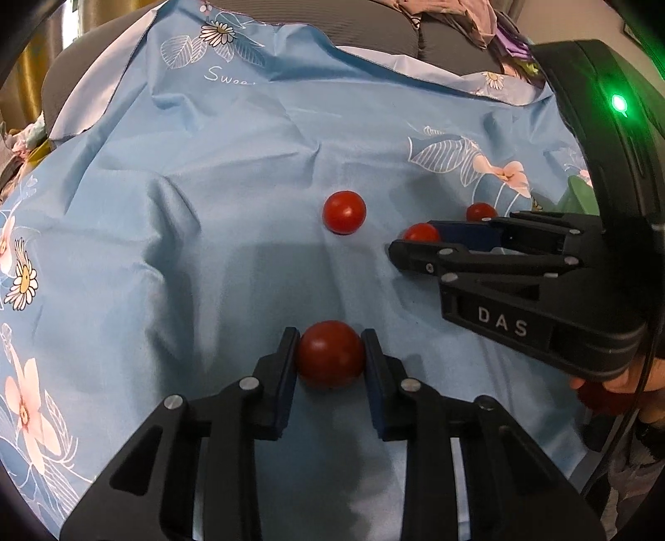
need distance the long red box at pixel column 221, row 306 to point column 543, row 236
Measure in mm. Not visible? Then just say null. null
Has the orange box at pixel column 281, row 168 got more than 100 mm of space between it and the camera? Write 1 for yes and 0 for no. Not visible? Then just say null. null
quick q: the blue flowered cloth at pixel column 233, row 158 under 100 mm from the cam? Write 1 for yes and 0 for no. Not visible? Then just say null. 0
Where along the depth axis is point column 427, row 444, counting from the camera in mm? 51 mm
In the actual world, the loose tomato at pixel column 344, row 211 is how far from point column 331, row 77 in mm? Not visible? Then just say null. 348 mm
